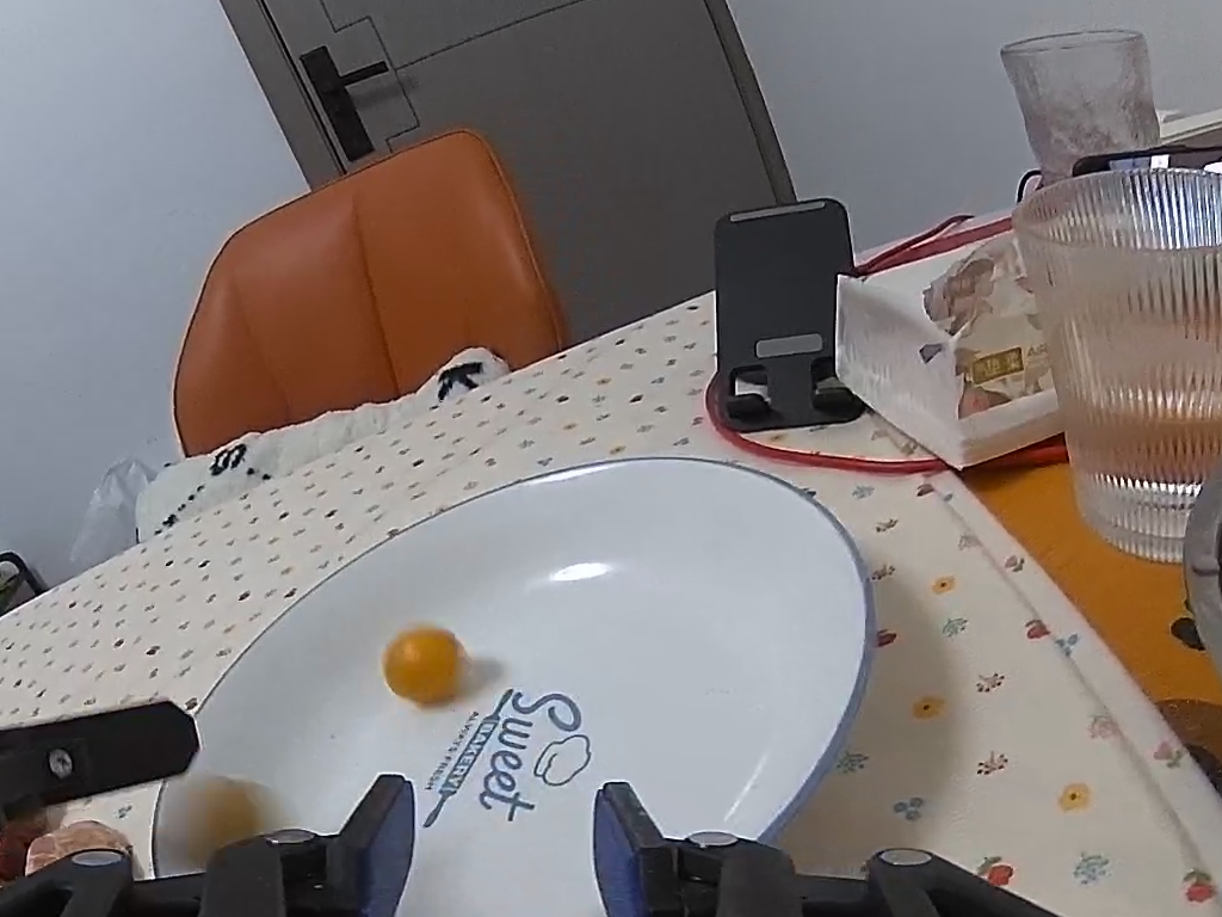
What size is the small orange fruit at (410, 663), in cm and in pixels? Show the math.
Physical size ≈ 2.5 cm
Opposite edges: (382, 661), (460, 669)
Apparent size = √((460 − 382)² + (669 − 661)²) = 78 px
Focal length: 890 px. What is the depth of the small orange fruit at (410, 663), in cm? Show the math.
Distance = focal length × physical size ÷ apparent size = 890 × 2.5 ÷ 78 = 28.5 cm
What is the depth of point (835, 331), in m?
0.326
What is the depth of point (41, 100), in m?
1.419
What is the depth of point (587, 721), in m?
0.252
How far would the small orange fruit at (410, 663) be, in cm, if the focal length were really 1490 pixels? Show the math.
Distance = focal length × physical size ÷ apparent size = 1490 × 2.5 ÷ 78 = 47.8 cm
